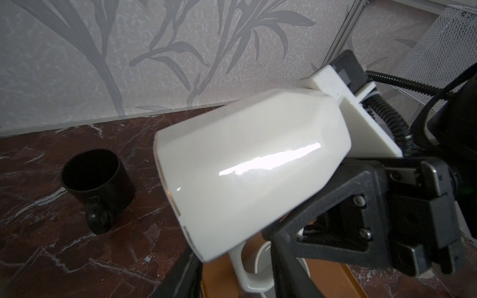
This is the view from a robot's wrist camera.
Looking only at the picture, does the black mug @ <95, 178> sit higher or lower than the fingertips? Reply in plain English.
The black mug @ <95, 178> is higher in the picture.

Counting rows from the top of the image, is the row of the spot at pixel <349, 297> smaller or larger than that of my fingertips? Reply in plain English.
The row number is larger for the spot at pixel <349, 297>.

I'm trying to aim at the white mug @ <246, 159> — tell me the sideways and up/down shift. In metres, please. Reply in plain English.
The in-plane displacement between the gripper axis and the white mug @ <246, 159> amounts to 0.005 metres right and 0.047 metres up.

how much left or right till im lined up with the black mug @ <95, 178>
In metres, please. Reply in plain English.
Seen from the wrist camera, the black mug @ <95, 178> is offset from the fingertips by 0.278 metres left.

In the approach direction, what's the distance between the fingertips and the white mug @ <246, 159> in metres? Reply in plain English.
The forward distance from the fingertips along the gripper's axis to the white mug @ <246, 159> is 0.008 metres.

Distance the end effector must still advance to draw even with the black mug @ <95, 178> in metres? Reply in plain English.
In the gripper's forward direction, the gap from the tips to the black mug @ <95, 178> measures 0.213 metres.

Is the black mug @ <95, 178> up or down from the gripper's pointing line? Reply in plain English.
In the tool frame, the vertical direction toward the black mug @ <95, 178> is down.

